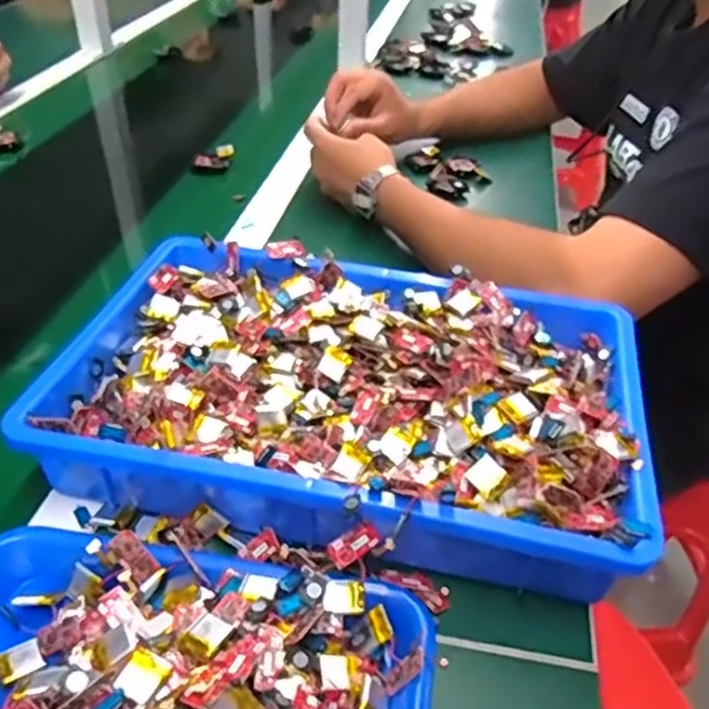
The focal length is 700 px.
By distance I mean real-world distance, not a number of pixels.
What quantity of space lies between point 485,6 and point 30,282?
4.580 feet

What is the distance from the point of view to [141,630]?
335 mm

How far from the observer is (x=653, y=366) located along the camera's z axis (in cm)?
78.3

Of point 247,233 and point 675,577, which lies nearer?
point 247,233

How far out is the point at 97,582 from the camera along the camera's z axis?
0.37 metres

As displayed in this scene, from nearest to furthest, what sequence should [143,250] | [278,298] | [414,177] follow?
[278,298] → [414,177] → [143,250]

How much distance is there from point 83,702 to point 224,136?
1.87 m

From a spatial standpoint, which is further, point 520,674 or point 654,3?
point 654,3

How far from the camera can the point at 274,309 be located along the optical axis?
1.714 feet

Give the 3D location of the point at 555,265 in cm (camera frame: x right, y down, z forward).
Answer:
(16.1, -7.0, 57.1)

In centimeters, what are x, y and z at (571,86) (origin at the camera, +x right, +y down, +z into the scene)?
(27.6, -33.7, 92.1)

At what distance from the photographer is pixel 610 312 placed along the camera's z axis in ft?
1.72

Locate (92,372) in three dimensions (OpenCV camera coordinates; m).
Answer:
(-0.174, 0.013, 0.467)

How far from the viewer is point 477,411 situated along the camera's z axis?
0.43 m

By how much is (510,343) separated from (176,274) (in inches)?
10.15

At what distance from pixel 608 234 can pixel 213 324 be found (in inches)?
12.28

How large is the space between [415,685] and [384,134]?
25.53 inches

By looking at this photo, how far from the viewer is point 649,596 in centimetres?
122.3

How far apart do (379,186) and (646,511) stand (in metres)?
0.43

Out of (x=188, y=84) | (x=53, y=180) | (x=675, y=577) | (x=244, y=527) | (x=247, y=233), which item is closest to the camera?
(x=244, y=527)

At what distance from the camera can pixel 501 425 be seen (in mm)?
429

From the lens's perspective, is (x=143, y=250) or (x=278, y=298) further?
(x=143, y=250)

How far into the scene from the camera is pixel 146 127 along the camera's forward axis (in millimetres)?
2110
